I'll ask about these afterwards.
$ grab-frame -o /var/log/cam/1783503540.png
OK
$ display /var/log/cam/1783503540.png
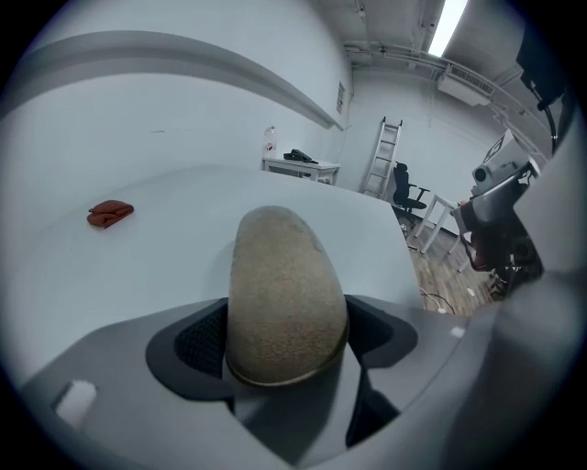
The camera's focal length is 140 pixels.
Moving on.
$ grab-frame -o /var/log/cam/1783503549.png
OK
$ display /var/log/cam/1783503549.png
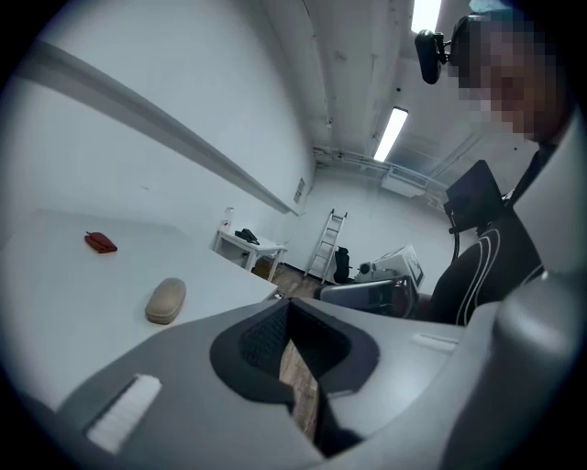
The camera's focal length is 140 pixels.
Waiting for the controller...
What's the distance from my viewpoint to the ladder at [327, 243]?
Roughly 11.8 feet.
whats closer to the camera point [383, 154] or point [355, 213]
That would be point [383, 154].
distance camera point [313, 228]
Looks like 12.6 feet.
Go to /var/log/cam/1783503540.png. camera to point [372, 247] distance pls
Maybe 0.7 feet.
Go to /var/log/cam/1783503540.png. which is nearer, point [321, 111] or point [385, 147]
Going with point [321, 111].
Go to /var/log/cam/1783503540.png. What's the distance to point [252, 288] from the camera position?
0.2 feet from the camera.
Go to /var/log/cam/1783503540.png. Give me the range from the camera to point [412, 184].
Estimated at 7.3 feet.
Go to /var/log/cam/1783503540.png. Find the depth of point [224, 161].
Approximately 2.9 feet.
